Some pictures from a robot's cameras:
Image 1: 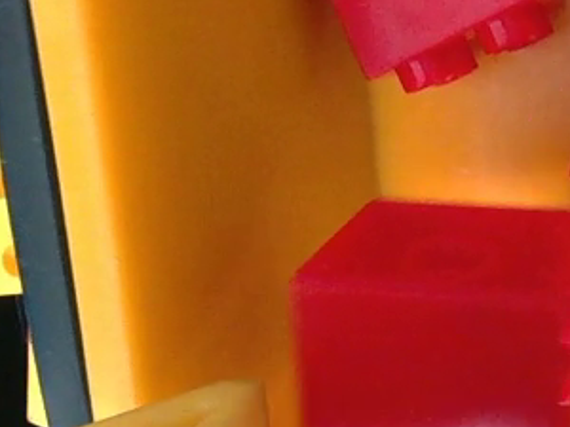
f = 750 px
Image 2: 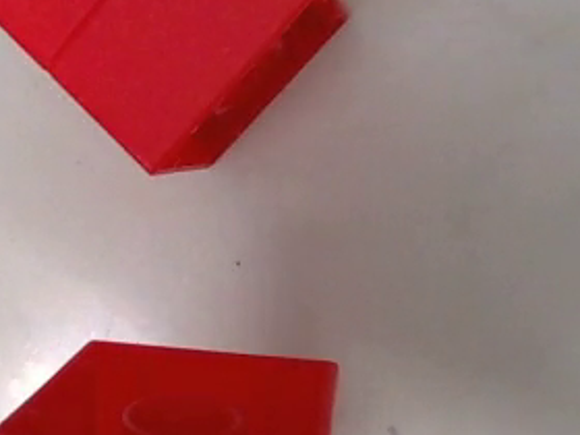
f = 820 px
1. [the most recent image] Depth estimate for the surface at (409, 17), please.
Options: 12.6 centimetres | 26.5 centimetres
12.6 centimetres
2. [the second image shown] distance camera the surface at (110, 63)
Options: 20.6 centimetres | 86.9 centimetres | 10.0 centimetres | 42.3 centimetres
10.0 centimetres
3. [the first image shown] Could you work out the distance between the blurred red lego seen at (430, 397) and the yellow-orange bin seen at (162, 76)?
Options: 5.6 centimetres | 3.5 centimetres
5.6 centimetres
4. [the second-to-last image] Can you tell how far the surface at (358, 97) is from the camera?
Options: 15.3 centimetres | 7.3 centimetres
15.3 centimetres
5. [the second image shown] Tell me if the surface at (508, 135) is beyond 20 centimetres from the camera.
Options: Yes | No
No
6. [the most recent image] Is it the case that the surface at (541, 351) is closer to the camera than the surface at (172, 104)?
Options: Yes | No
No
